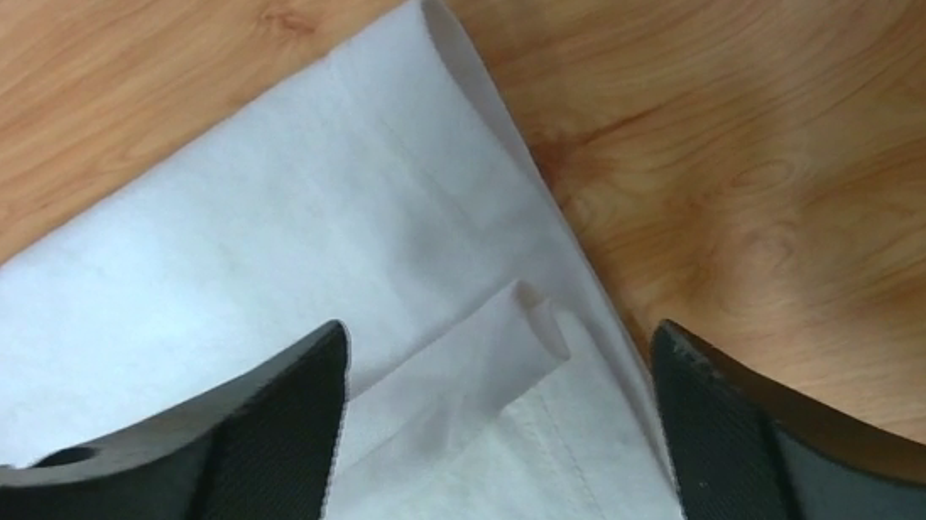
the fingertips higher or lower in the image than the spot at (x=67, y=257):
Lower.
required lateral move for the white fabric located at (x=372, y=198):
Left.
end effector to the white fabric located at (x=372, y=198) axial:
4 centimetres.
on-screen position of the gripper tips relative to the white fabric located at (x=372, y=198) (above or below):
Below.
